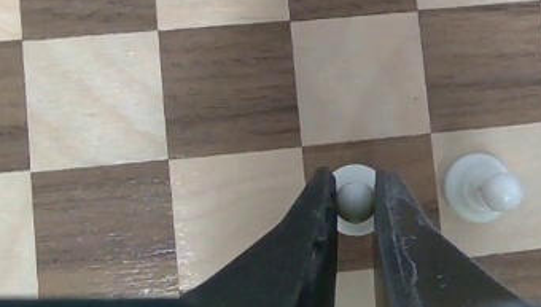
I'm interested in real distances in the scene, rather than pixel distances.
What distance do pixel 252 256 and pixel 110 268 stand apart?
74mm

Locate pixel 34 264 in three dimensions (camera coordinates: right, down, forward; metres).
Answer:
(-0.052, 0.024, 0.163)

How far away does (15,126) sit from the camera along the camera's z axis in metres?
0.163

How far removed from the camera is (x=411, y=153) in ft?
0.526

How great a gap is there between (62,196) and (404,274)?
98 millimetres

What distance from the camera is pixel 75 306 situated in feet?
0.119

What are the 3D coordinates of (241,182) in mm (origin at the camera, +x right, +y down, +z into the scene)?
(-6, 6, 162)

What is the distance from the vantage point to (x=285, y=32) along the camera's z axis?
162 millimetres

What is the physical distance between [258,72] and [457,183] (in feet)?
0.173

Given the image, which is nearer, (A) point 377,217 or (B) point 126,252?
(A) point 377,217

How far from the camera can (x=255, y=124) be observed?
162 mm

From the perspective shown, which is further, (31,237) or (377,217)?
(31,237)

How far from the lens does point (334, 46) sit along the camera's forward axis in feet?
0.529

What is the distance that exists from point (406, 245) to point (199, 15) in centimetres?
8.6

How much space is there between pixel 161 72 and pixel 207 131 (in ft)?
0.057

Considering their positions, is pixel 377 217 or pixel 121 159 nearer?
pixel 377 217

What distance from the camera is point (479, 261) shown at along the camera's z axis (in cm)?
15.9

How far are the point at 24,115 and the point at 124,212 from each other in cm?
3.2

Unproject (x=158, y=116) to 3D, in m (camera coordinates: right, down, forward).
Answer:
(-0.025, -0.009, 0.162)

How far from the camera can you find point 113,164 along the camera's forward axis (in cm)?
16.3

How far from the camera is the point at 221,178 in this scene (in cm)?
16.2
